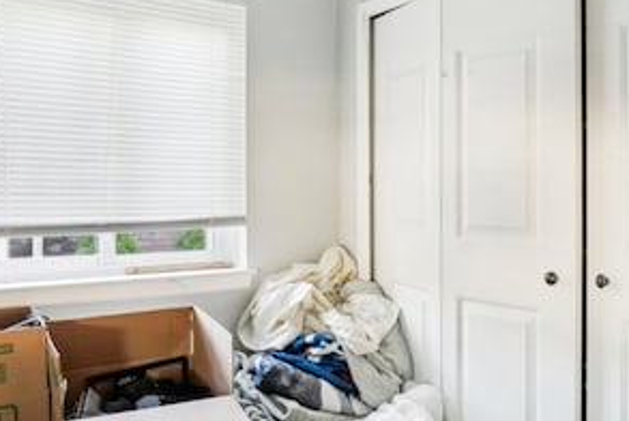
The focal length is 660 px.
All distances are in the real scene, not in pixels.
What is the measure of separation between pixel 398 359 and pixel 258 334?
511mm

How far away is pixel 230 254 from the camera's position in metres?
2.60

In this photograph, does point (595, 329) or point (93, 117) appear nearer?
point (595, 329)

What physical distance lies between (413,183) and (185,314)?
911 millimetres

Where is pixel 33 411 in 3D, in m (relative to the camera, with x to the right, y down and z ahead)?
(-0.68, 0.49, 1.68)

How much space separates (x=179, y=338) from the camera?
7.22ft

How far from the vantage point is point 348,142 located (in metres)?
2.70

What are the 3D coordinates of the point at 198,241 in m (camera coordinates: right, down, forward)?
(-0.43, 0.12, 2.56)

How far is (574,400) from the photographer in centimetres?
182

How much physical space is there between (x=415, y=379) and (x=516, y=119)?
3.29 ft

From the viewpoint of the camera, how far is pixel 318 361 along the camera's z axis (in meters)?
2.19

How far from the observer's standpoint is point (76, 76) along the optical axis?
2.21 meters

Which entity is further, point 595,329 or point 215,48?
point 215,48

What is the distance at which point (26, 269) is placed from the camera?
7.33 feet

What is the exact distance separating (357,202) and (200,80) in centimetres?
76

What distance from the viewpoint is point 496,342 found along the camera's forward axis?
206cm

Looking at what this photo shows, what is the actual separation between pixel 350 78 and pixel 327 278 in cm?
82

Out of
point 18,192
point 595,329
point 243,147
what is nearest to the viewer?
point 595,329

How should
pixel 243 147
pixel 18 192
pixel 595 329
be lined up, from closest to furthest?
pixel 595 329 < pixel 18 192 < pixel 243 147

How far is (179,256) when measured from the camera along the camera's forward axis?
8.23ft

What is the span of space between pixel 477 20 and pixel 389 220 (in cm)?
81

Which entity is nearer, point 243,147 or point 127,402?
point 127,402

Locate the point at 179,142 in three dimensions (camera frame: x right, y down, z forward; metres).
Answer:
(-0.48, -0.24, 2.41)
